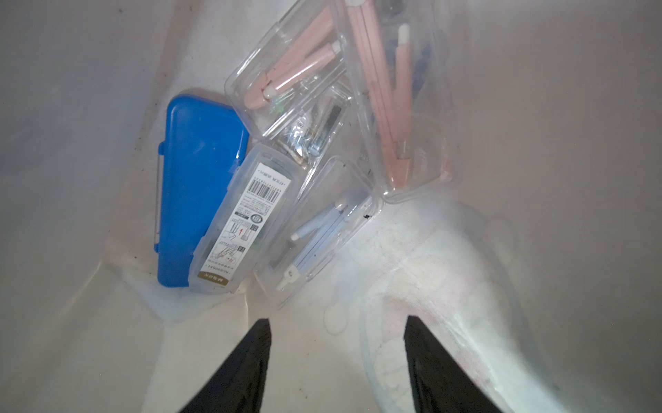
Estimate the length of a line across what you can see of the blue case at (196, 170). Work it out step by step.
True span: about 14.1 cm
Endpoints: (170, 287), (213, 101)
Span in pixels = sqrt((213 - 170)^2 + (287 - 101)^2) = 191 px
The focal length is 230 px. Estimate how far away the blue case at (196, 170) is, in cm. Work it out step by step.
Depth = focal length * true span / span in pixels = 230 * 14.1 / 191 = 17.0 cm
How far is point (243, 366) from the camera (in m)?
0.07
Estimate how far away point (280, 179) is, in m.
0.15
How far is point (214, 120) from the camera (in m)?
0.15
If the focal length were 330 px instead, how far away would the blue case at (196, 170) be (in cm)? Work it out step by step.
Depth = focal length * true span / span in pixels = 330 * 14.1 / 191 = 24.4 cm
